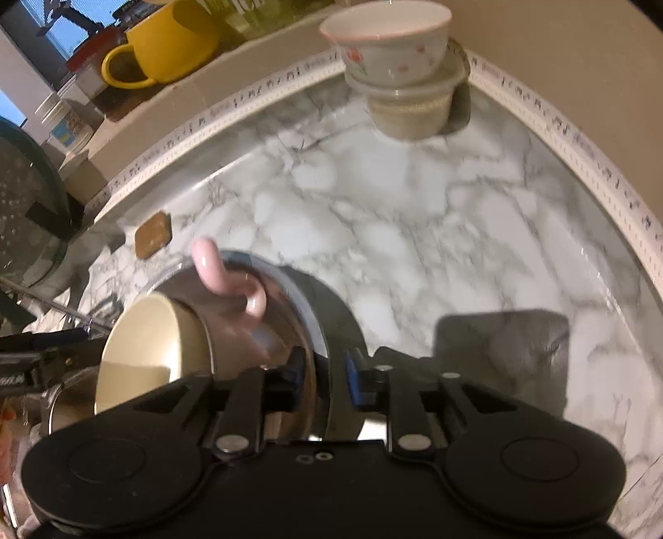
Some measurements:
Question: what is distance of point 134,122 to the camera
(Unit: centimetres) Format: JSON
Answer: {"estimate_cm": 25.5}

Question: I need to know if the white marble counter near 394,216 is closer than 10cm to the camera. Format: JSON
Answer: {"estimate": false}

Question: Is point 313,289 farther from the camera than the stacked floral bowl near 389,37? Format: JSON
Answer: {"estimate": true}

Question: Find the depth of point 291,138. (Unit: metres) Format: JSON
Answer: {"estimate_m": 0.328}

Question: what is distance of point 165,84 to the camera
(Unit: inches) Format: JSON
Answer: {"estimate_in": 9.9}

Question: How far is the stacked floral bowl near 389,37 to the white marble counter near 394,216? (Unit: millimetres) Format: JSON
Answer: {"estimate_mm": 147}

